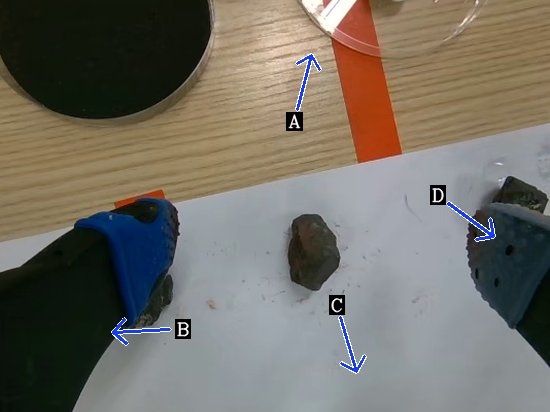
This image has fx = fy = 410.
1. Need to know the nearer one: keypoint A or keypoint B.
Keypoint B, it seems.
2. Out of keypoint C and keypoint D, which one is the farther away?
Farther: keypoint C
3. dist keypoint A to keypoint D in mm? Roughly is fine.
About 107 mm.
